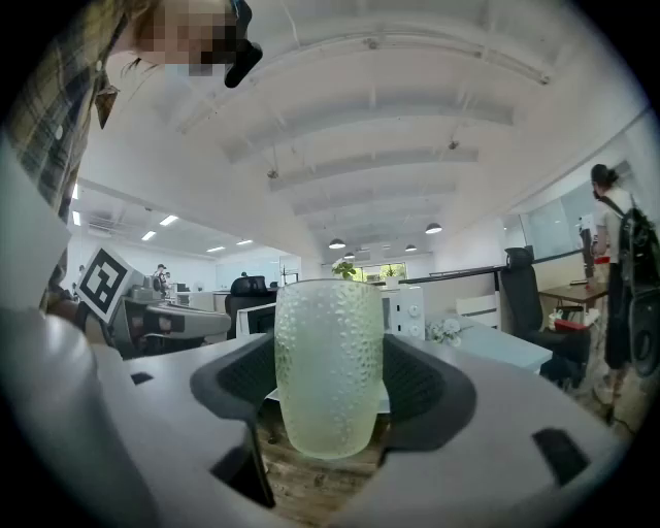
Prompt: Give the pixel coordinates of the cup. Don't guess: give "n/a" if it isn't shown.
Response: (330,366)

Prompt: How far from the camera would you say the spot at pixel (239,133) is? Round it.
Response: About 2.0 m.

